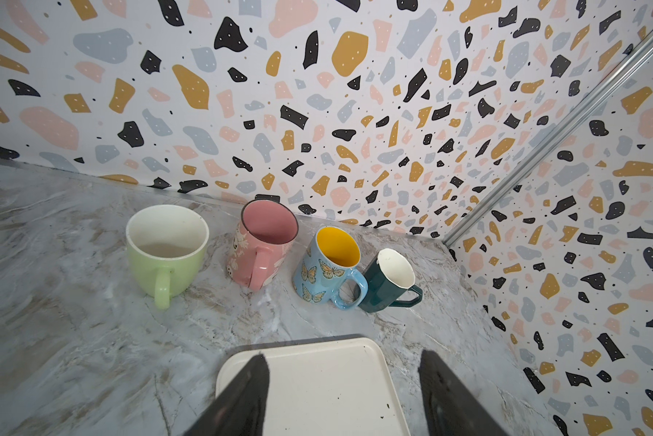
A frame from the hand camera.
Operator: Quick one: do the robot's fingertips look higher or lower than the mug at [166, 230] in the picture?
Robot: Lower
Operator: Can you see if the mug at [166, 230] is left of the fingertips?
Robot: Yep
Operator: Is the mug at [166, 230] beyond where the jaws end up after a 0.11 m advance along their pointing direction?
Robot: Yep
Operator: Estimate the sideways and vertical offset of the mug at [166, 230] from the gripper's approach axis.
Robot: Left by 0.235 m; down by 0.060 m
